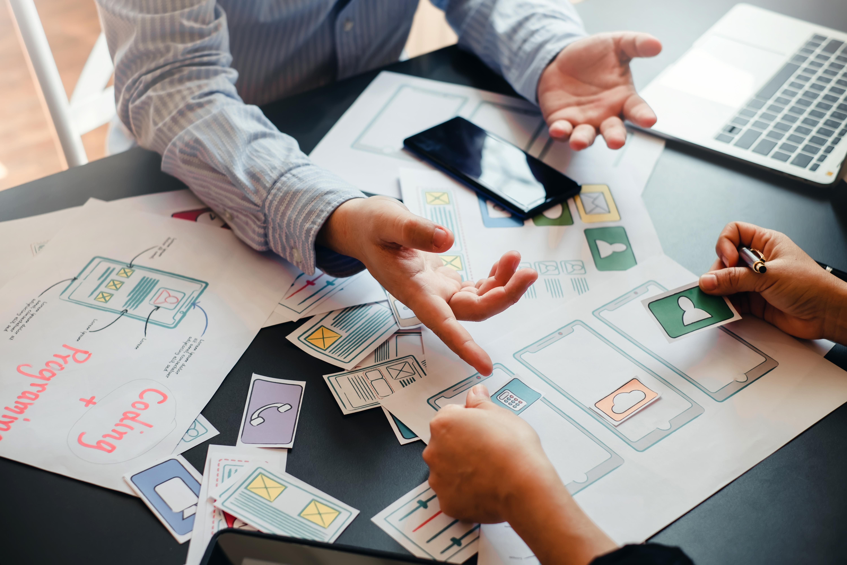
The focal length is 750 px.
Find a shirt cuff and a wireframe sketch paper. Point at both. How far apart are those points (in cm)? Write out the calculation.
Shirt cuff: pixel (306, 217), depth: about 52.8 cm
Wireframe sketch paper: pixel (444, 102), depth: about 69.0 cm
Gap in the image plane: about 15.6 cm
Depth gap = 69.0 - 52.8 = 16.2 cm
Distance = sqrt(gap in the image plane^2 + depth gap^2) = sqrt(15.6^2 + 16.2^2) = 22.5 cm
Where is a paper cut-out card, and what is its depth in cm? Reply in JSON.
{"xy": [283, 504], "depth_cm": 40.8}
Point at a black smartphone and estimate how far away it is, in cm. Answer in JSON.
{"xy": [493, 167], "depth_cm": 61.1}
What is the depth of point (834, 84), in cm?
70.4
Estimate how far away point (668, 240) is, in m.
0.565
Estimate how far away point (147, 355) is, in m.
0.475
